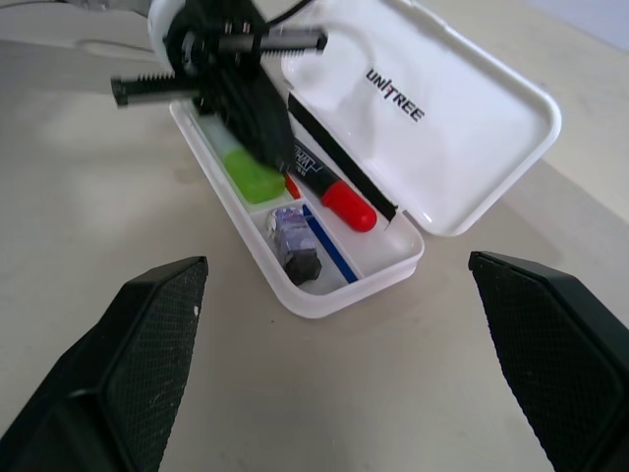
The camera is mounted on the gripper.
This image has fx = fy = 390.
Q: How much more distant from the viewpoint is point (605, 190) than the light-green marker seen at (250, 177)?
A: 7.6 cm
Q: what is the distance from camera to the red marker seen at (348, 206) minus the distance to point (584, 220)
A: -4.5 cm
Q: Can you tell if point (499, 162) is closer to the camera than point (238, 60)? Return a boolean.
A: True
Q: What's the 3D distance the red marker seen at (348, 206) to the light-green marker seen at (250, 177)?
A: 5.7 cm
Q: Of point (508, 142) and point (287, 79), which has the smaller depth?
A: Point (508, 142)
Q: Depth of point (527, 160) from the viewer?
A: 17.4 cm
